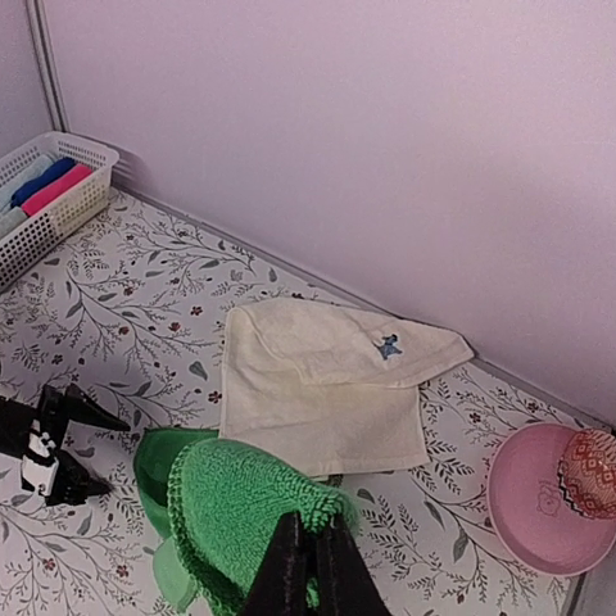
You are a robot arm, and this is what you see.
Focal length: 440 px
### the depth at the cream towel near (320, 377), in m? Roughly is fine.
0.51 metres

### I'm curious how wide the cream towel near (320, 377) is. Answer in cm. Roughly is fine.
25 centimetres

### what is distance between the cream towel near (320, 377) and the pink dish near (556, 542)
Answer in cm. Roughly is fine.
35 centimetres

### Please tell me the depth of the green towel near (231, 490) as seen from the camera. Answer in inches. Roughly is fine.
4 inches

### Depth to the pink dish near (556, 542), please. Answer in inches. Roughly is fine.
16 inches

